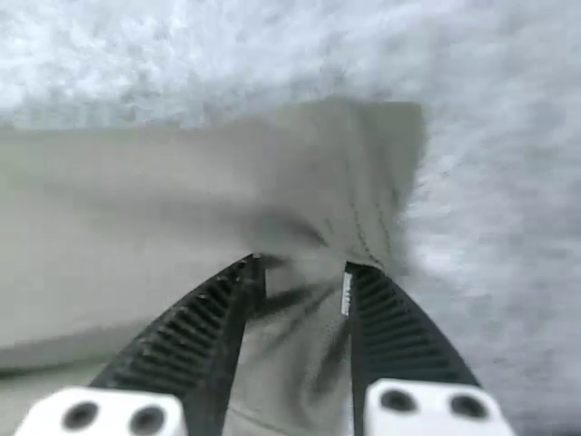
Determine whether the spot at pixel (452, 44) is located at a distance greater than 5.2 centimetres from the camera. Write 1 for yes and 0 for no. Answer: 1
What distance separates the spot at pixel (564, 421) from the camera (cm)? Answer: 15.5
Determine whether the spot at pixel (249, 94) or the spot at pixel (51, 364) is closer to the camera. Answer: spot at pixel (249, 94)
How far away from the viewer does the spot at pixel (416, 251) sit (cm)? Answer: 13.5
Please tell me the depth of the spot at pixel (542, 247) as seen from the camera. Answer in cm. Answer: 13.2
